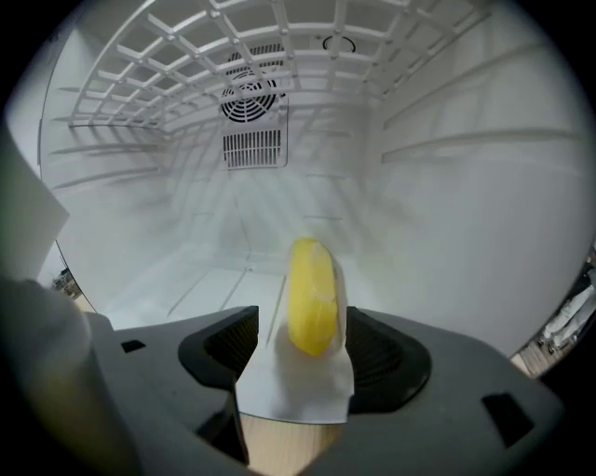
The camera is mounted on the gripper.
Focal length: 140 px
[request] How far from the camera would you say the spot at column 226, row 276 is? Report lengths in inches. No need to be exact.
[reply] Around 8 in
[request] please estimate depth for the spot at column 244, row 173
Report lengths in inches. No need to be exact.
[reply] Around 7 in
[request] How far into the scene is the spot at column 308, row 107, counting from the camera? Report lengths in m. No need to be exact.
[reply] Around 0.14 m
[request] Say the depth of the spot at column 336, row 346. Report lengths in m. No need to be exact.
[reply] Around 0.11 m
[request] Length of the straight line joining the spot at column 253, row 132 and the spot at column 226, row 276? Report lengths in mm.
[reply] Around 212 mm
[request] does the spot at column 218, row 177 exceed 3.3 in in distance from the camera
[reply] Yes
